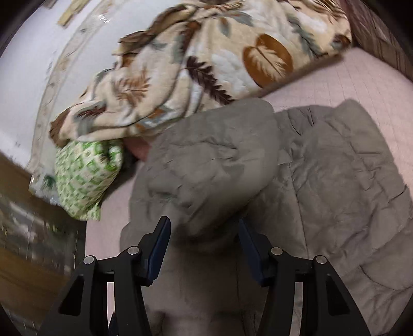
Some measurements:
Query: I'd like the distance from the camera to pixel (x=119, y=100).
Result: Approx. 0.317 metres.
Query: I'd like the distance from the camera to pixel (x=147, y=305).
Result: Approx. 0.179 metres.
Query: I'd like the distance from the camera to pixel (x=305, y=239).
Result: Approx. 0.116 metres.
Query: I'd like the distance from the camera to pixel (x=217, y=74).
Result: Approx. 0.291 metres.
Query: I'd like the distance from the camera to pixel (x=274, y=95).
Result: Approx. 0.306 metres.
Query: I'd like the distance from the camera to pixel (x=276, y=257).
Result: Approx. 0.069 metres.
